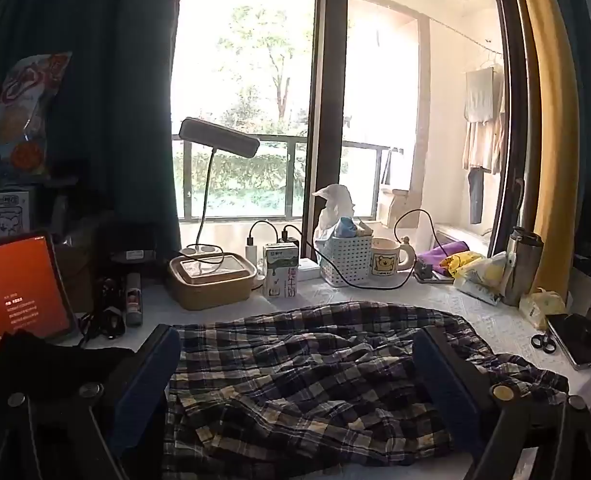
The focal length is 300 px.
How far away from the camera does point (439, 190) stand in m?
2.181

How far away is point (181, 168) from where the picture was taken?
1867 mm

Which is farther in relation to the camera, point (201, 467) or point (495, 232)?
point (495, 232)

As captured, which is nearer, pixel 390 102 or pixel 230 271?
pixel 230 271

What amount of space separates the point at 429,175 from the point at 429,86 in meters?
0.765

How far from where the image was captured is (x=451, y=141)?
1.977 meters

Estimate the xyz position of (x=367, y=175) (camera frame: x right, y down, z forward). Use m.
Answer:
(0.590, -0.534, 2.345)

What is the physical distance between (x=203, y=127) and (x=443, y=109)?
2.163m

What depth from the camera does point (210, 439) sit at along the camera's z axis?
0.733ft

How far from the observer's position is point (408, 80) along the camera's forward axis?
6.753ft

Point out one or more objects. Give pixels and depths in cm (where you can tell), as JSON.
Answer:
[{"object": "red-lit tablet", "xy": [0, 294]}, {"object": "lunch box", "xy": [210, 280], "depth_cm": 51.7}, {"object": "phone", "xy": [575, 342]}]

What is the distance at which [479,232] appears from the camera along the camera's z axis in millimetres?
1883

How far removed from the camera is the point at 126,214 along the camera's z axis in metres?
0.517

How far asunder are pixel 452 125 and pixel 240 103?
5.145 feet

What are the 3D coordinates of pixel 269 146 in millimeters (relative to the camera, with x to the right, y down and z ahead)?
(-182, -665, 2023)

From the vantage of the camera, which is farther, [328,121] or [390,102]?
[390,102]

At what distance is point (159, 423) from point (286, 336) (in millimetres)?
238

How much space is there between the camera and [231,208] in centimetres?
208.6
